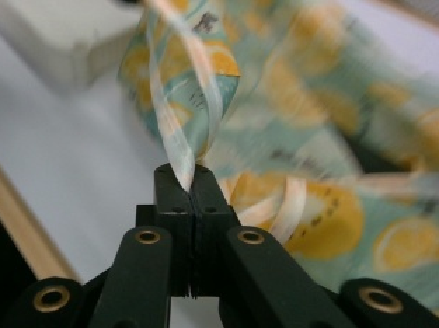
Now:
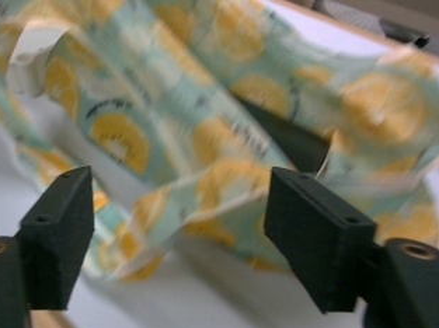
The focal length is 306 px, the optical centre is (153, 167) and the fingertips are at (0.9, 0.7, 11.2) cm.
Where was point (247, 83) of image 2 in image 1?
[317, 95]
